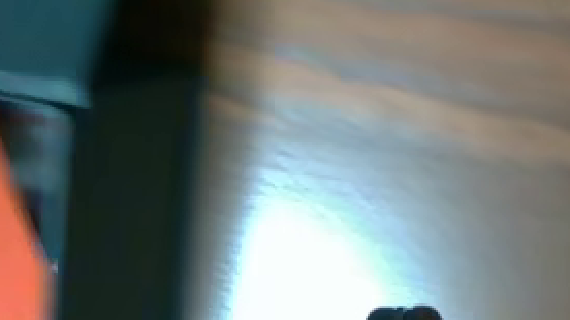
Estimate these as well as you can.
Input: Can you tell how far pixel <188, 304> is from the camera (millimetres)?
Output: Roughly 266 mm from the viewpoint.
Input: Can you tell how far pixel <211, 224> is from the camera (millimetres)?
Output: Roughly 256 mm from the viewpoint.
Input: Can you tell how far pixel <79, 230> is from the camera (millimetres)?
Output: Roughly 190 mm from the viewpoint.
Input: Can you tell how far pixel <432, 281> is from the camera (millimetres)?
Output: Roughly 239 mm from the viewpoint.
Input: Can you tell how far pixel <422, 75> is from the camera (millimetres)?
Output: Roughly 224 mm from the viewpoint.
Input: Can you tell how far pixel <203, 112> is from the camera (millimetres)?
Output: Roughly 248 mm from the viewpoint.
